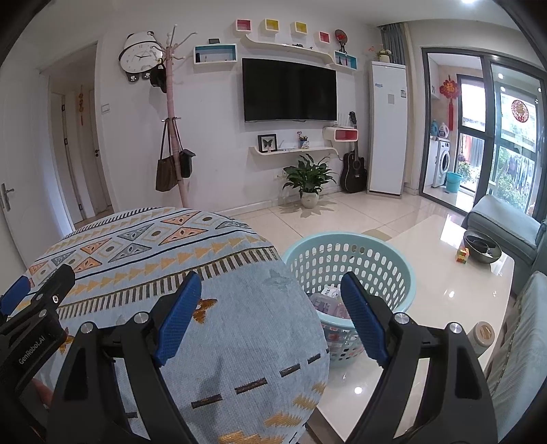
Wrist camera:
The estimated depth of the potted plant near (309, 178) from the camera is 1.96 m.
Measured from the camera, the pale blue perforated basket near (356, 260) is 0.48 m away.
The distance separating the potted plant near (309, 178) and the pale blue perforated basket near (356, 260) is roughly 1.58 m.
The camera sees the point at (295, 178) at a depth of 1.99 m.
The distance separating the point at (323, 180) and the point at (111, 190) is roughly 2.00 m.
